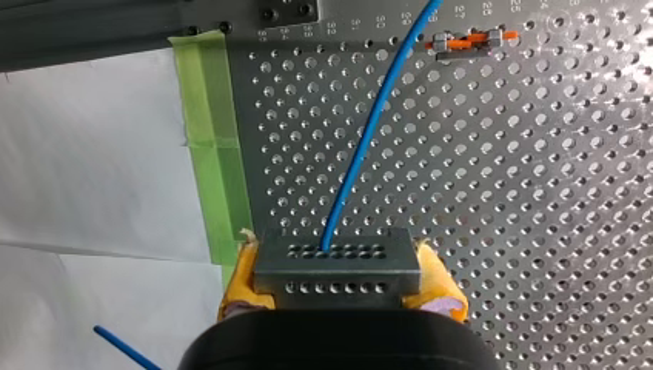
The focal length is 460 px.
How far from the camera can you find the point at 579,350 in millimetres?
408

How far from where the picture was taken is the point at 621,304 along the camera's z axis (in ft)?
1.27

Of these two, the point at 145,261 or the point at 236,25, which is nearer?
the point at 236,25

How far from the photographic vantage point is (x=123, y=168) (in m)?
0.46

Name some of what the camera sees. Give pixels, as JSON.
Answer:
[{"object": "grey connector", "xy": [338, 259]}, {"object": "blue cable", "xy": [368, 131]}]

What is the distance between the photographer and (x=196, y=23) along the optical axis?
1.318 feet

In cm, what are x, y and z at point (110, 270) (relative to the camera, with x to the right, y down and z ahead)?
(-23.7, 7.9, 50.5)

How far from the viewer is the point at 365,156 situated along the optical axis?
401mm

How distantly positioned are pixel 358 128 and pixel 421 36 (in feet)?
0.29

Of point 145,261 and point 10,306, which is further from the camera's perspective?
point 10,306

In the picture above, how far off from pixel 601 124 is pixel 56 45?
1.592 feet

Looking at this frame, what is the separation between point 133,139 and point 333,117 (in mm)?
200

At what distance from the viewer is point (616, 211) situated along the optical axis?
1.209 feet

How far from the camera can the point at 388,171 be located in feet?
1.31

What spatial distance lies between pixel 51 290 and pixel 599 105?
1.914 ft

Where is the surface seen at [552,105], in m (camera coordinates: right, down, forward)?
(0.171, -0.071, 0.357)

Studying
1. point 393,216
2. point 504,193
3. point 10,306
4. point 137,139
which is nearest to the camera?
point 504,193

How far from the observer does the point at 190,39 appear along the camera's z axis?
406 millimetres
